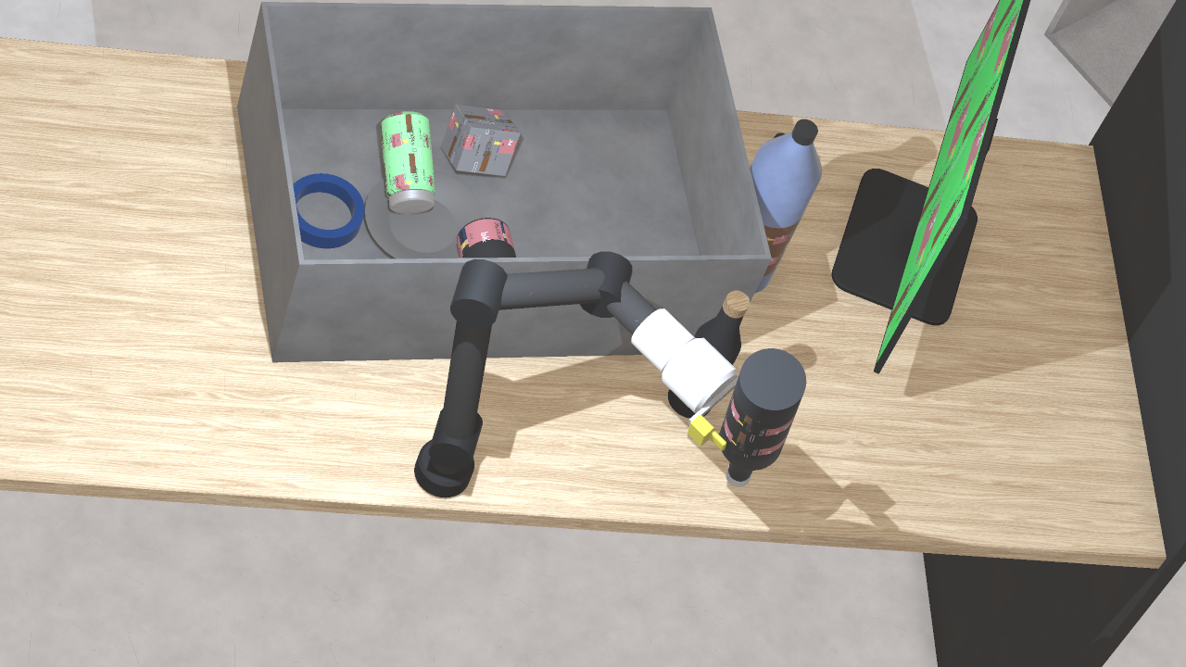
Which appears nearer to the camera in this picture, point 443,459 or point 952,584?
point 443,459

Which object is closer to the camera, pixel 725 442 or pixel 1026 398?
pixel 725 442

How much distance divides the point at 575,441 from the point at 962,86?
77.6cm

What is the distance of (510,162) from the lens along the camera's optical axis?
164.97 inches

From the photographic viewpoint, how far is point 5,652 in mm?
4554

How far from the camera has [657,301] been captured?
3.97m

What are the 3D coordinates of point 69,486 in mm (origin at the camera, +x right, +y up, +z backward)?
(-630, -185, -3780)

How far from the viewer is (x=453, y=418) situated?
12.336ft

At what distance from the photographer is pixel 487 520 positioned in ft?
12.81

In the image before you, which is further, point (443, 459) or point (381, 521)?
point (381, 521)

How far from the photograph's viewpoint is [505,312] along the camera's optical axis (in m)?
3.93

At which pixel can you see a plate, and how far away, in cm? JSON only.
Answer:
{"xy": [423, 226], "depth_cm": 409.4}

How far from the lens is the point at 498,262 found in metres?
3.83

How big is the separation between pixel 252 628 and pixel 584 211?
92.3 centimetres

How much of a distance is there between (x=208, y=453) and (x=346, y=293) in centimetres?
26.1

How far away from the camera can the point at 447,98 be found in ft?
13.76

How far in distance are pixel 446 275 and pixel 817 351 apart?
1.888 ft

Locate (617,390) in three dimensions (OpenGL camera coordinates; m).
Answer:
(0.032, -0.073, -4.032)
